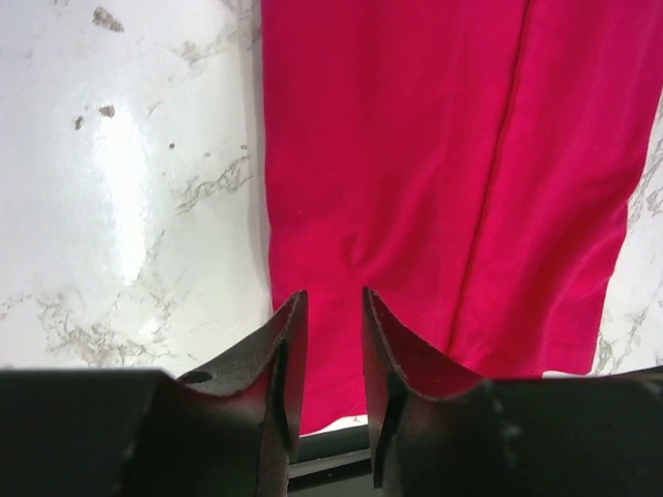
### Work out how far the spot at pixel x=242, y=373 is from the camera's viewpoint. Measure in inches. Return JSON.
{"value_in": 3.0}

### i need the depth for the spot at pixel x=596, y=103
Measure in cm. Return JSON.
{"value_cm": 22.5}

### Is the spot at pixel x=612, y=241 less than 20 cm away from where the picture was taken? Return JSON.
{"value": false}

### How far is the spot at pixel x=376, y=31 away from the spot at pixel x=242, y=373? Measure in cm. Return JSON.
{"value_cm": 16.2}

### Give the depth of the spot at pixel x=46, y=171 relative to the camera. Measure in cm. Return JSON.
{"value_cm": 16.4}

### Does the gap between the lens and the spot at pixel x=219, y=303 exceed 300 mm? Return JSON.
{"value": false}

